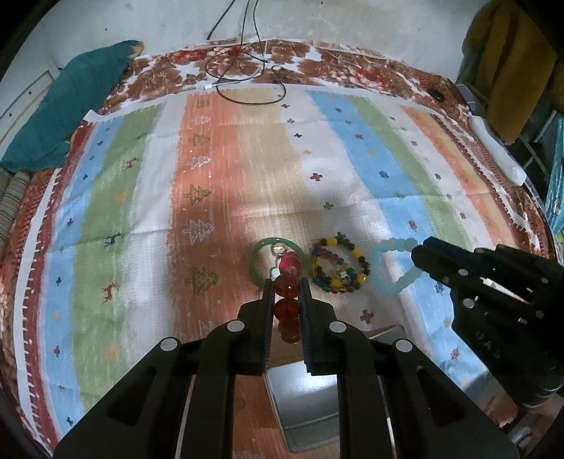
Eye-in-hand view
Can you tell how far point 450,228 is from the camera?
33.8 centimetres
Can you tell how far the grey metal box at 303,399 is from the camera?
18.7 centimetres
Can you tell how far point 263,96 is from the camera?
45.8 centimetres
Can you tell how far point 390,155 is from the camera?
41.0 centimetres
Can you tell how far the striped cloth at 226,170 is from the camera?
32.8 centimetres
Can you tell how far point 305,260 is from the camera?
27.4 centimetres
